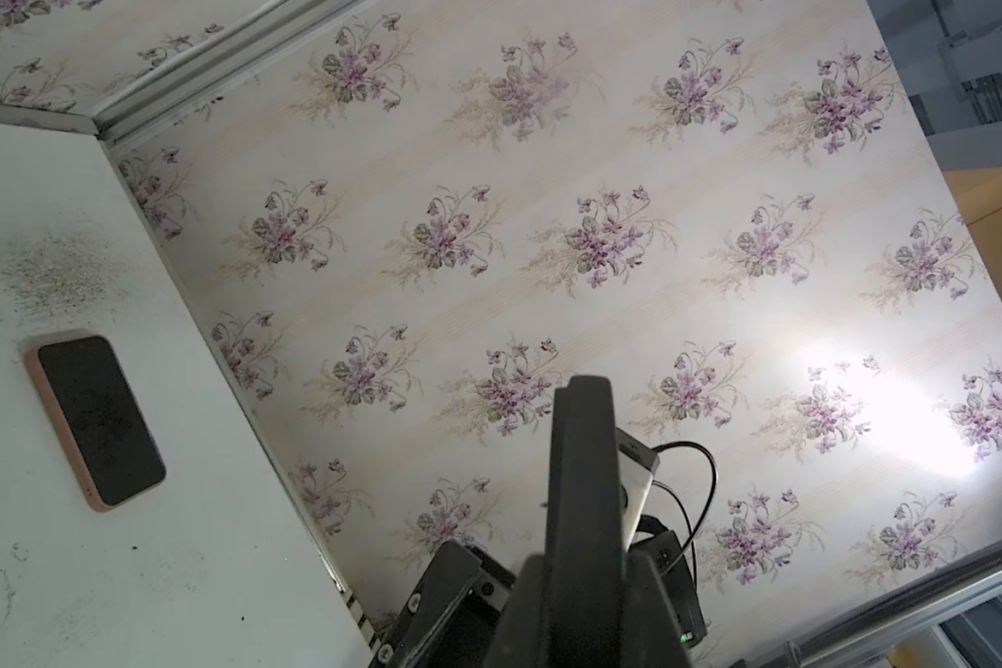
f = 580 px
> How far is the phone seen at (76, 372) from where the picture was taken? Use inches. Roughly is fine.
21
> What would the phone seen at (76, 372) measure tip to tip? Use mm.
148
